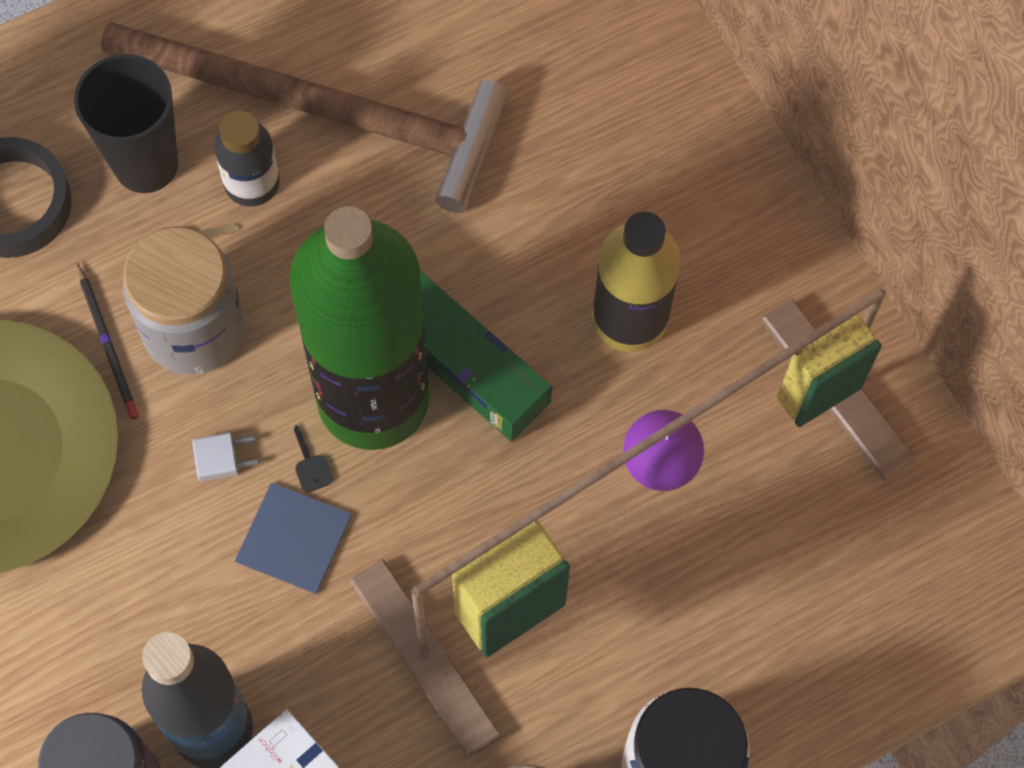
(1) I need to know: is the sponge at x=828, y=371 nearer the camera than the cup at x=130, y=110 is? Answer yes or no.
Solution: Yes
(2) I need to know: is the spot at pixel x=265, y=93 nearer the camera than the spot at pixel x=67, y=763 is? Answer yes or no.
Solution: No
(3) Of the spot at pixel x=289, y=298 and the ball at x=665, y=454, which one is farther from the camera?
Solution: The spot at pixel x=289, y=298
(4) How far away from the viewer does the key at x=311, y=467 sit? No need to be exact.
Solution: 1.6 m
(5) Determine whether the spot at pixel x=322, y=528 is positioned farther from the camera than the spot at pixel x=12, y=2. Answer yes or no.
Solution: No
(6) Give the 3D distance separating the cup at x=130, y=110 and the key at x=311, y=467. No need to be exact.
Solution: 0.3 m
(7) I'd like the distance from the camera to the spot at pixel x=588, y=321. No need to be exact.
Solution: 1.6 m
